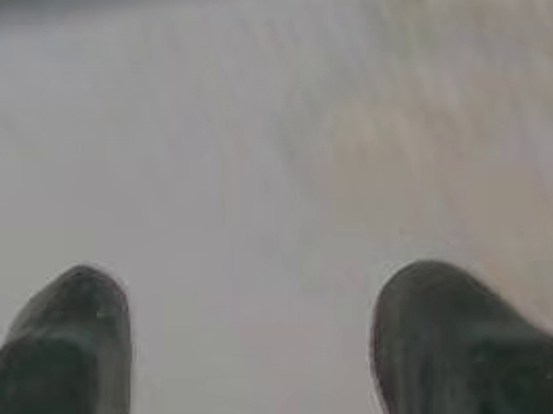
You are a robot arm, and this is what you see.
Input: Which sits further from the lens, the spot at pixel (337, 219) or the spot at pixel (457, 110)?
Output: the spot at pixel (337, 219)
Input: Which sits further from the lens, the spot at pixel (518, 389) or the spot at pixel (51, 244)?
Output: the spot at pixel (51, 244)
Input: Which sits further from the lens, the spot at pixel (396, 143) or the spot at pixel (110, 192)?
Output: the spot at pixel (110, 192)
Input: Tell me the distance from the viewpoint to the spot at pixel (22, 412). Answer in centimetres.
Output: roughly 6.5 cm
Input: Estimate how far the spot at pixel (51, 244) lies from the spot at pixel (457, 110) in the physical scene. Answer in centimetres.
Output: roughly 12.1 cm
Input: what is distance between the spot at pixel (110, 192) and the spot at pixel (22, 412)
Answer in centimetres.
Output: roughly 11.9 cm
